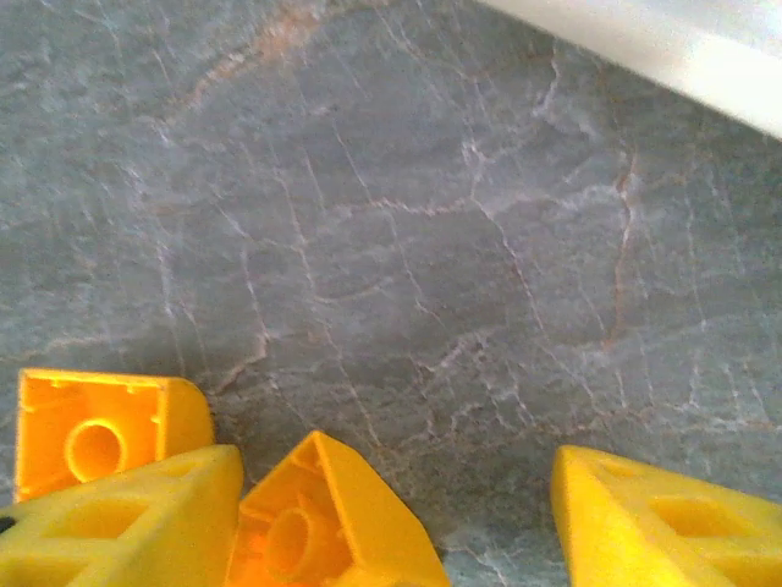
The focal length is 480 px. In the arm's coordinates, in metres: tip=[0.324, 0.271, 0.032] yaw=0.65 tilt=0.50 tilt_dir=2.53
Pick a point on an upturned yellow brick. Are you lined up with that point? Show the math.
Upturned yellow brick: pixel (324, 520)
Going straight down, the gripper lands at: (408, 447)
Offset right in the picture ≈ -0.014 m
Offset up in the picture ≈ -0.008 m
Picture right, in the arm's axes = (cos(yaw), sin(yaw)) = (cos(0.65), sin(0.65)) = (0.796, 0.605)
Picture up, in the arm's axes = (-sin(yaw), cos(yaw)) = (-0.605, 0.796)
Move = offset right × picture right + offset up × picture up = -0.014 × (0.796, 0.605) + (-0.008) × (-0.605, 0.796) = (-0.006, -0.015) m
Target = tip + move = (0.324, 0.271) + (-0.006, -0.015) = (0.318, 0.256) m
Distance to move = √((-0.006)² + (-0.015)²) = 0.016 m
Lined up (within 0.02 m)? 0.016 < 0.02, so yes
